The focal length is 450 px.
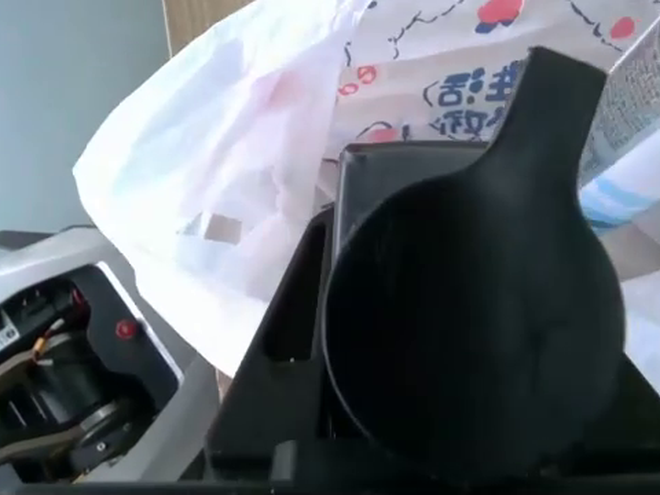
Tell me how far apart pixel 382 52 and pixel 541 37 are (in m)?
0.097

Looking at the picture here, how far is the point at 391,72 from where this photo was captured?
24.3cm

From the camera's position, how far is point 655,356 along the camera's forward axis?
182mm

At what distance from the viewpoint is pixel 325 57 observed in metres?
0.191

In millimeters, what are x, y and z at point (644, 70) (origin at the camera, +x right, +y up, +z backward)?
(108, 61, -143)

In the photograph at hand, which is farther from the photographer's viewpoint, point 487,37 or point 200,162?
point 487,37

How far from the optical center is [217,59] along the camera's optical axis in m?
0.179

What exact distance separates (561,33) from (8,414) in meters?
0.885

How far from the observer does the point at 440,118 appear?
0.913ft

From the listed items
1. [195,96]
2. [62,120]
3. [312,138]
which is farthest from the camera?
[62,120]

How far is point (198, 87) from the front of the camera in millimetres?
178

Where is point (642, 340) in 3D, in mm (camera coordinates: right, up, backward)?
(136, -41, -183)

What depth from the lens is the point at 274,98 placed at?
196 mm

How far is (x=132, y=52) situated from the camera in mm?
1132

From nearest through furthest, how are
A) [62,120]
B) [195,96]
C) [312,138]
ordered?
1. [195,96]
2. [312,138]
3. [62,120]

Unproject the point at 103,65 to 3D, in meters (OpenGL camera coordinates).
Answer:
(-0.540, 0.439, -1.122)

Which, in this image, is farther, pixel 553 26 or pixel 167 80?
pixel 553 26

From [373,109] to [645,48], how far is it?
0.144 meters

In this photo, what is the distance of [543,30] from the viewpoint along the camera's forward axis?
0.241 m

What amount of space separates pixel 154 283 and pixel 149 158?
0.196 feet

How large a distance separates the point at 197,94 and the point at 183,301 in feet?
0.293

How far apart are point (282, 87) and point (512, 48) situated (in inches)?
5.66
